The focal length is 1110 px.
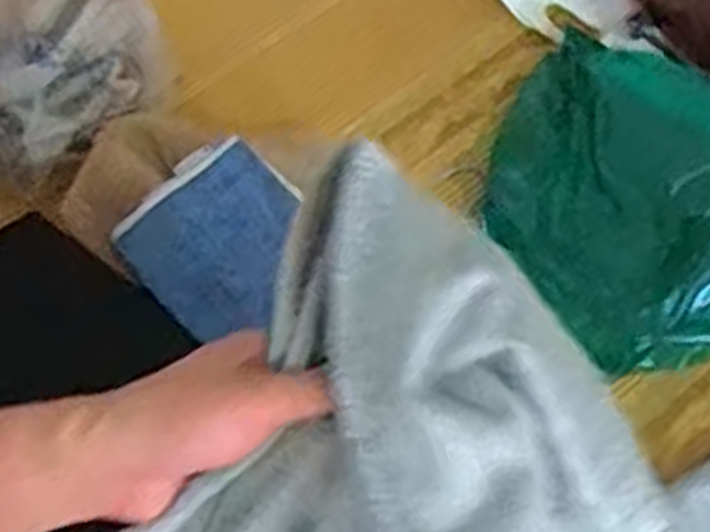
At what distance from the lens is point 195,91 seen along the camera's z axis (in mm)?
1269

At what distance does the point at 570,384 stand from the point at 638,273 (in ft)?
2.04

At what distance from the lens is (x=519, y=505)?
0.44 m

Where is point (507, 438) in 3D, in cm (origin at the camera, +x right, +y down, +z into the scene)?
(6.0, 6.8, 44.7)

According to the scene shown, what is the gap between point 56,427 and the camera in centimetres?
44.7

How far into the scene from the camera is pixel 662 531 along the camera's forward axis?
517 mm

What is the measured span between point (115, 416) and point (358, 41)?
946 millimetres

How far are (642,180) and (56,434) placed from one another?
0.83 m

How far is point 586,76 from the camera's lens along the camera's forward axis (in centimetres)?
126.7

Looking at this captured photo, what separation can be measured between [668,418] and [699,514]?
0.369ft

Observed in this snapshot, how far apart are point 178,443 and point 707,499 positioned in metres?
0.73

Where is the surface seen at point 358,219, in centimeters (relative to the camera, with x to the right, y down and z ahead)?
(0.1, -1.9, 46.7)

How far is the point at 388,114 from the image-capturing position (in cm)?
128.5

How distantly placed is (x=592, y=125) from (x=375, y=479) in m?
0.84

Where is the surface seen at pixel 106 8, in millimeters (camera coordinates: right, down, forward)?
(-266, -275, 1170)

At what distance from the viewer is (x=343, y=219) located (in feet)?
1.54

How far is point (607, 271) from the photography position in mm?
1090

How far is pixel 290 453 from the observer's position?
0.47 metres
